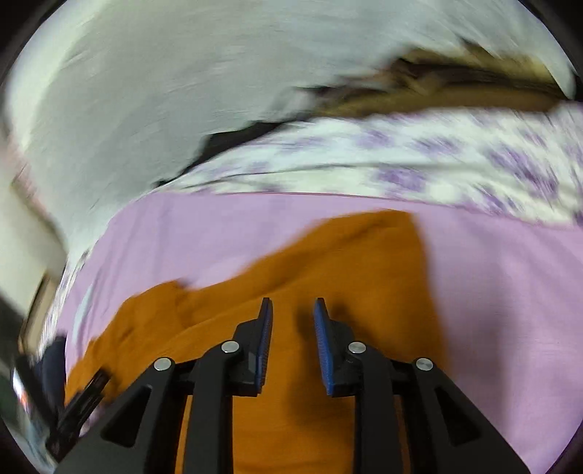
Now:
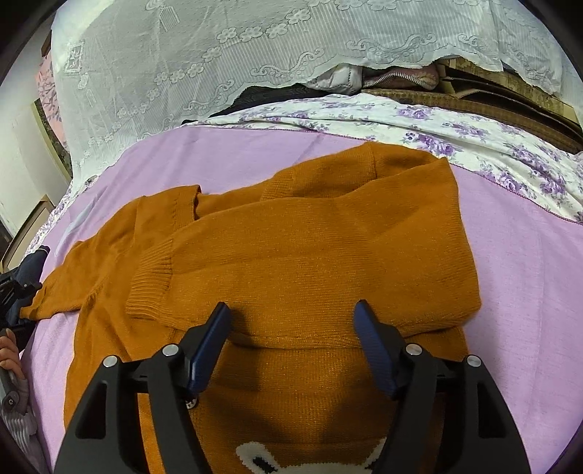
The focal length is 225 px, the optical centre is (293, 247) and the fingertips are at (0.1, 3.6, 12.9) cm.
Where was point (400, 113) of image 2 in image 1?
[362, 145]
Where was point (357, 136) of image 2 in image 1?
[321, 190]
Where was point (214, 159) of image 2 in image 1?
[191, 234]
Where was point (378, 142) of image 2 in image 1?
[343, 194]
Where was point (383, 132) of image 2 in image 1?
[347, 178]
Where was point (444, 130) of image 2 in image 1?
[412, 156]
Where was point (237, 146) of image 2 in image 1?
[208, 218]
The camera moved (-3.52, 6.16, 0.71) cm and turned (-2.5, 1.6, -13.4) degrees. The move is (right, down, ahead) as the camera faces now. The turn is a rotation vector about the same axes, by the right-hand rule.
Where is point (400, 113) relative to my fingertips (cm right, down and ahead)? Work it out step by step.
Match in image 1: (362, 145)
Lens distortion: too large to triangulate
Depth by eye ≈ 22.6 cm
Right of the camera ≈ 13.8 cm
Down from the camera ≈ -17.2 cm
From the fingertips = (right, down, depth) - fingertips = (13.8, -17.2, 22.6) - (0.1, 3.6, 12.9) = (13.7, -20.8, 9.7) cm
If I closed now, would that point be between the fingertips? no
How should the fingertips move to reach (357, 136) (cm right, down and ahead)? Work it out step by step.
Match in image 1: (321, 190)
Lens distortion: too large to triangulate
Depth by eye ≈ 22.2 cm
Right of the camera ≈ 7.2 cm
Down from the camera ≈ -12.5 cm
From the fingertips = (right, down, depth) - fingertips = (7.2, -12.5, 22.2) - (0.1, 3.6, 12.9) = (7.1, -16.1, 9.3) cm
If I closed now, would that point be between the fingertips? no
